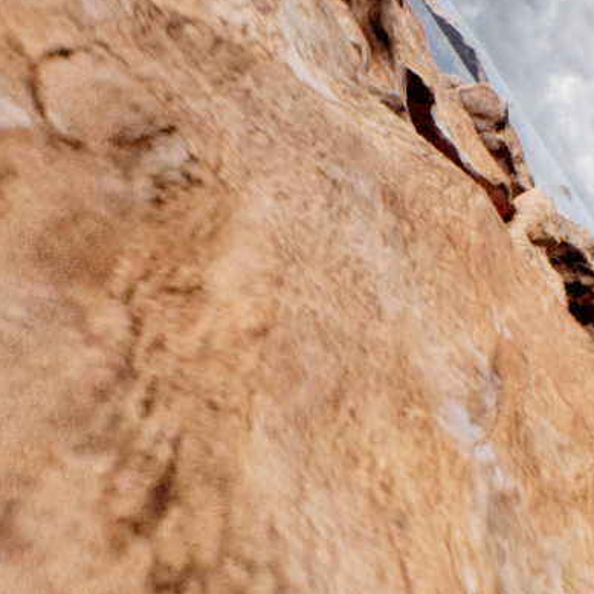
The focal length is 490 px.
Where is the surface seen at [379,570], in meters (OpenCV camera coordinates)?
(0.71, 2.34, 3.97)

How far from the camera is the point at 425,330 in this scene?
7174mm

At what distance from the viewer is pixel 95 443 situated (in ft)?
10.6

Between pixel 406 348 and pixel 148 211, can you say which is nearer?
pixel 148 211

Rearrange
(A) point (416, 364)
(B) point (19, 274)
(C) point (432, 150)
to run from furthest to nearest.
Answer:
1. (C) point (432, 150)
2. (A) point (416, 364)
3. (B) point (19, 274)

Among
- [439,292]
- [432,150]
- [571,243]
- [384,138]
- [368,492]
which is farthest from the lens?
[571,243]

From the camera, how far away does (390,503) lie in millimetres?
4898

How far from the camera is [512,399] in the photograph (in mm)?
7660

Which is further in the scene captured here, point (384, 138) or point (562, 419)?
point (384, 138)

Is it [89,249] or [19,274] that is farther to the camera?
[89,249]

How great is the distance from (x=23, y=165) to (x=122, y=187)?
96 cm

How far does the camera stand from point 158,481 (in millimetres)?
3342

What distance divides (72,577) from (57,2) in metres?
5.08

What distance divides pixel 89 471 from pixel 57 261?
5.75ft

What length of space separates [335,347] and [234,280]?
4.87 feet

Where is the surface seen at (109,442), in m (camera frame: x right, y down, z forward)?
(-1.30, 1.02, 3.29)

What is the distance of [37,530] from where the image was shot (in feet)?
9.09

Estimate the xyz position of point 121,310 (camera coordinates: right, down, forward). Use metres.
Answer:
(-1.47, 0.13, 4.08)

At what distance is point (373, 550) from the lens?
13.6ft

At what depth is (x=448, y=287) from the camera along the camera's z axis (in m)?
7.97

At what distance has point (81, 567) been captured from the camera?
274 centimetres

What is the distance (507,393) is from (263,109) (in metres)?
5.60

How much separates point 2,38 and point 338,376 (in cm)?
446
